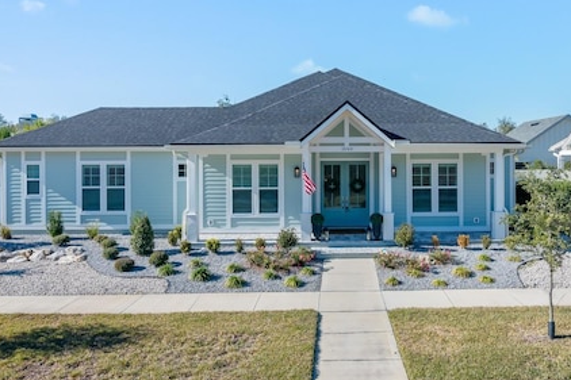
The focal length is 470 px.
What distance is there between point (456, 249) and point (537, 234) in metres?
6.39

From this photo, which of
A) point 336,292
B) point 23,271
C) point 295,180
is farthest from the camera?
point 295,180

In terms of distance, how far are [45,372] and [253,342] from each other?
2.89m

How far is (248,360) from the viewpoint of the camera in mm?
6686

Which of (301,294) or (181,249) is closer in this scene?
(301,294)

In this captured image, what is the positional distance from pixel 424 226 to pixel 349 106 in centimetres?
514

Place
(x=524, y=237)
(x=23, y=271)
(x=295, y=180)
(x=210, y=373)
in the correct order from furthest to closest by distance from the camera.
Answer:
(x=295, y=180)
(x=23, y=271)
(x=524, y=237)
(x=210, y=373)

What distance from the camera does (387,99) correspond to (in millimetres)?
18087

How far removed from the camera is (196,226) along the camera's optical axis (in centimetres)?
1514

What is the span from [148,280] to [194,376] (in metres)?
5.70

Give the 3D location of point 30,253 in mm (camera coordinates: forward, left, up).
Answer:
(13904, 7434, -1840)

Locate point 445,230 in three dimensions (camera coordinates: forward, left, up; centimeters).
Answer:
(1588, -551, -138)

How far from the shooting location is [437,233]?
51.5ft

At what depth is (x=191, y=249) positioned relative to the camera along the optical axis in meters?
13.9

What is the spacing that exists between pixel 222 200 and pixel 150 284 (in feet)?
16.8

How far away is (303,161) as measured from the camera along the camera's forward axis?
14.6m

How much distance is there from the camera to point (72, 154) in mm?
17340

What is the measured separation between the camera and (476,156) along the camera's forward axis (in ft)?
52.4

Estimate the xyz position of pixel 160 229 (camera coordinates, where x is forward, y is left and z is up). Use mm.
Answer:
(17258, 4569, -1420)

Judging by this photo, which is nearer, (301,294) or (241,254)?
(301,294)

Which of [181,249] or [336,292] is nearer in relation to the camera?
[336,292]

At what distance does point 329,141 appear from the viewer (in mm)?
14620

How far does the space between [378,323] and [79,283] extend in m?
7.26
